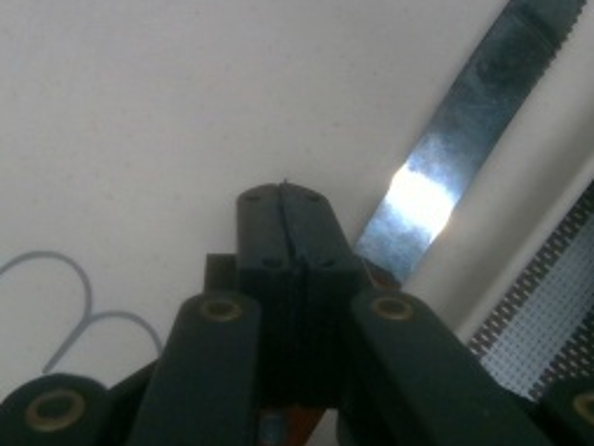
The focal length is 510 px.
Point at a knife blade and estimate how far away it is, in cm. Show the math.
Position in the image: (487, 95)
Endpoints: (462, 67), (520, 104)
Size in the image = √((520 − 462)² + (104 − 67)²) = 69 px
True size ≈ 1.5 cm
Distance = focal length × true size / size in the image = 510 × 1.5 / 69 = 11.1 cm
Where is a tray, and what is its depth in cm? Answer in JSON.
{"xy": [88, 59], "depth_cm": 12.8}
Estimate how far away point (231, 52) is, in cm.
12.4
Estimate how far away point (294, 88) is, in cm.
12.1
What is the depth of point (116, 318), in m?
0.118
